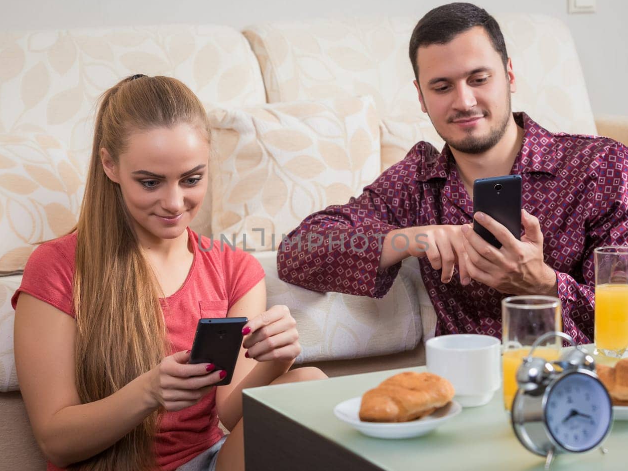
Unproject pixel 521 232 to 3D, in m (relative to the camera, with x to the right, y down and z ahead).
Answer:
(0.31, 0.00, 1.35)

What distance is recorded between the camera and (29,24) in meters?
2.31

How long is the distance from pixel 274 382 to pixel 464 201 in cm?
51

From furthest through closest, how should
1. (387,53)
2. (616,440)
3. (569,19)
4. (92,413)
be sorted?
(569,19), (387,53), (92,413), (616,440)

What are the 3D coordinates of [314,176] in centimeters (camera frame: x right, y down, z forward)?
(0, -13, 203)

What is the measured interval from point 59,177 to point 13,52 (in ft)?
1.32

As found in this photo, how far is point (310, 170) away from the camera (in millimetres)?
2032

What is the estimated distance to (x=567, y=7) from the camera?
9.92ft

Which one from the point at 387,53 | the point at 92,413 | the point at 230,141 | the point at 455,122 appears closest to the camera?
the point at 92,413

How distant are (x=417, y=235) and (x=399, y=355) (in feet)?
1.10

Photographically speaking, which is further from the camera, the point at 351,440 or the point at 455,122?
the point at 455,122

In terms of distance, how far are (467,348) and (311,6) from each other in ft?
6.24

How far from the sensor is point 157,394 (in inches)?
46.4

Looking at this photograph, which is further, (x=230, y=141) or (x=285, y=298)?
(x=230, y=141)

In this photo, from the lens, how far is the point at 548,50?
2579 mm

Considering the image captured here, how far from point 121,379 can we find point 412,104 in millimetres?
1325

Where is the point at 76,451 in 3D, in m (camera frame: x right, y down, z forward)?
(-0.32, 0.29, 1.24)

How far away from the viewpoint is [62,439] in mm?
1235

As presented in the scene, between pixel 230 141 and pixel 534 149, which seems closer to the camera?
pixel 534 149

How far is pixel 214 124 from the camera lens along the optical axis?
203 cm

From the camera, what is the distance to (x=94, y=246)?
1.36 metres

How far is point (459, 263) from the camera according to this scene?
1.42 m

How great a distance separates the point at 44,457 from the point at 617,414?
99cm
